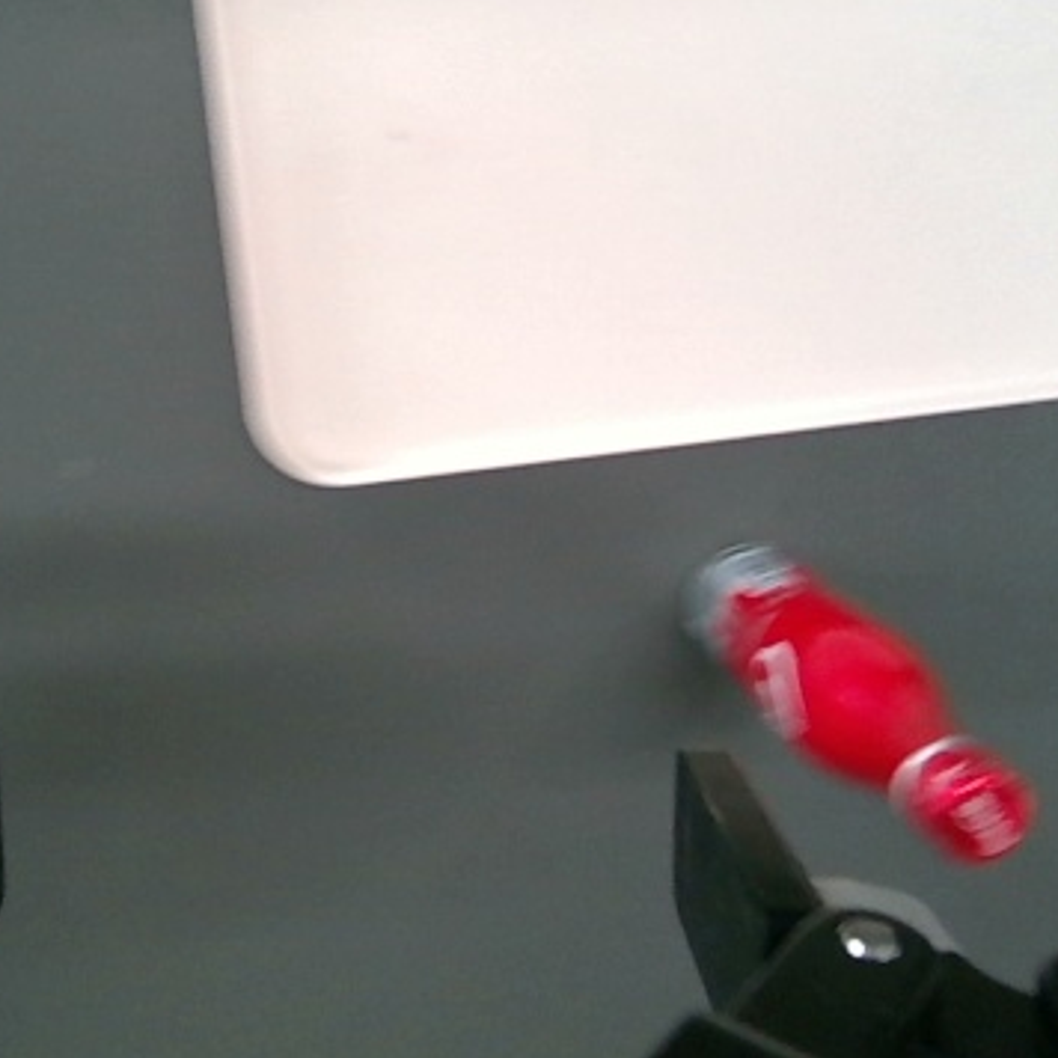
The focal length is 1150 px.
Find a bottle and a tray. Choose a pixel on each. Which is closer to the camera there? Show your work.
Bottle: at (860, 705), depth ~ 36.3 cm
Tray: at (670, 111), depth ~ 46.2 cm
Compare the depths: 36.3 < 46.2
Closer: bottle
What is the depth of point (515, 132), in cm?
45.8
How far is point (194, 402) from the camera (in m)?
0.460
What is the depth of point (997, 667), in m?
0.507
